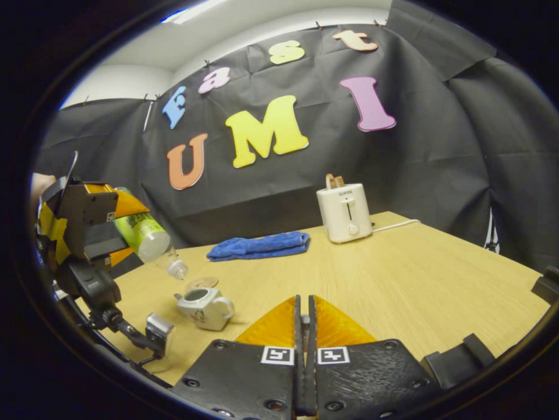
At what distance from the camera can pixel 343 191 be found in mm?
457

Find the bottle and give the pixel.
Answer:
[144, 233]

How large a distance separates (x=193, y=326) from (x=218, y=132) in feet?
3.108

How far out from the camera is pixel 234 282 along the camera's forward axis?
1.266 feet

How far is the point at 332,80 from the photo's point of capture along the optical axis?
627mm

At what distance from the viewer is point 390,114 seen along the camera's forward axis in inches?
21.04

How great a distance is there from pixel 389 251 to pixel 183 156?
111.3cm

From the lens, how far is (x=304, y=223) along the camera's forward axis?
75.5 centimetres

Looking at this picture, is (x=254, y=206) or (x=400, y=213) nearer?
(x=400, y=213)

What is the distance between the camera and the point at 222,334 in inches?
7.50

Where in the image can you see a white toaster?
[343,213]

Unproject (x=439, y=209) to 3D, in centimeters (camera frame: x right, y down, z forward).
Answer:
(59.6, -0.6, 51.0)

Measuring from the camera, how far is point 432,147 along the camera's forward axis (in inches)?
18.94

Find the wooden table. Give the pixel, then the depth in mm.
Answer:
[398, 274], 233 mm

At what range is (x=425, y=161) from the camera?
20.29 inches

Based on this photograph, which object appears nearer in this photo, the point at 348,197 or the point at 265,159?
the point at 348,197

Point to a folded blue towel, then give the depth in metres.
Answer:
(258, 245), 0.536 metres

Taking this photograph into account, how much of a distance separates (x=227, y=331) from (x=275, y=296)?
114 millimetres

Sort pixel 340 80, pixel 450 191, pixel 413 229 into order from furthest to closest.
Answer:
pixel 340 80
pixel 450 191
pixel 413 229

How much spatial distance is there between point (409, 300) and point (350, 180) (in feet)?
1.924

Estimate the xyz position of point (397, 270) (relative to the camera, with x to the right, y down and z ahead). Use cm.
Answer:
(18.9, 11.4, 24.4)

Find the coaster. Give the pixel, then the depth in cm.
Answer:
(202,283), 39.9 cm
